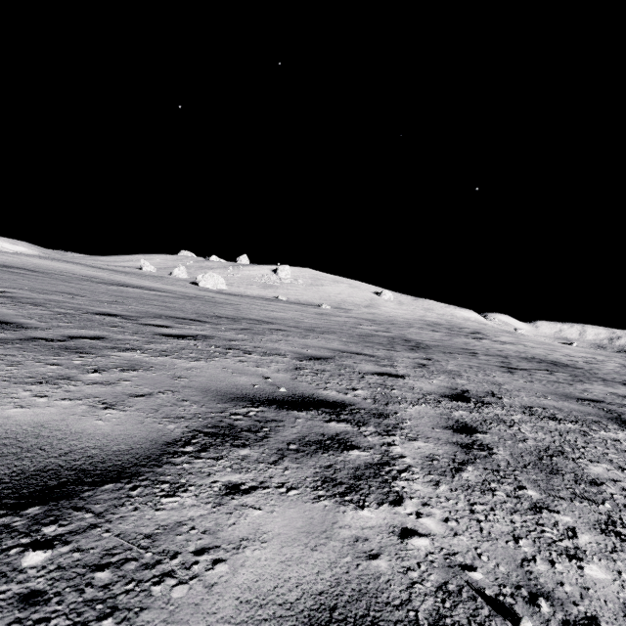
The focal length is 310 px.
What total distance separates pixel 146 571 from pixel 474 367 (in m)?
8.39

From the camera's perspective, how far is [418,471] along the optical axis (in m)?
1.71

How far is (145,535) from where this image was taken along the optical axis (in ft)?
3.23

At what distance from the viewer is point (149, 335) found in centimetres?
459

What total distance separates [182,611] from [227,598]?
0.37 feet

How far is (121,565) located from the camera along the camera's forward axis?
87 centimetres

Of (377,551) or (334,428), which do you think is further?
(334,428)

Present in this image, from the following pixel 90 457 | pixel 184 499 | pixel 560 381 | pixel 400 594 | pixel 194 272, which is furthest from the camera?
pixel 194 272

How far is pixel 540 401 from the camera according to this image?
4.55 meters

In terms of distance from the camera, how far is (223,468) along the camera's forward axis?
1438mm

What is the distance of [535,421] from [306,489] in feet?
10.2

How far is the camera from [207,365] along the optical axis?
335cm

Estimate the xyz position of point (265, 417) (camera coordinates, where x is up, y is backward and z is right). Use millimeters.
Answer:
(-714, -2146, -325)

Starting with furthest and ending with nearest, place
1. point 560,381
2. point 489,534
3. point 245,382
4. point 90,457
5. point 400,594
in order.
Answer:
point 560,381
point 245,382
point 90,457
point 489,534
point 400,594

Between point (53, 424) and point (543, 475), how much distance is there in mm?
2793

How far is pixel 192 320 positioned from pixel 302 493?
6.83 metres

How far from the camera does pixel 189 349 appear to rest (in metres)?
4.01

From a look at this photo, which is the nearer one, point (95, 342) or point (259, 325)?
point (95, 342)

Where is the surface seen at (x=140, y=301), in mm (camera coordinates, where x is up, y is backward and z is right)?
(368, -10234, -5645)

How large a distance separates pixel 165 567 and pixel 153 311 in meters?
8.03

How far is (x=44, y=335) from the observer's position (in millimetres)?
3469

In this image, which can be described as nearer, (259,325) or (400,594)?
(400,594)

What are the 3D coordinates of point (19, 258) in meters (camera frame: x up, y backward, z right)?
(4.34, -25.05, -23.52)
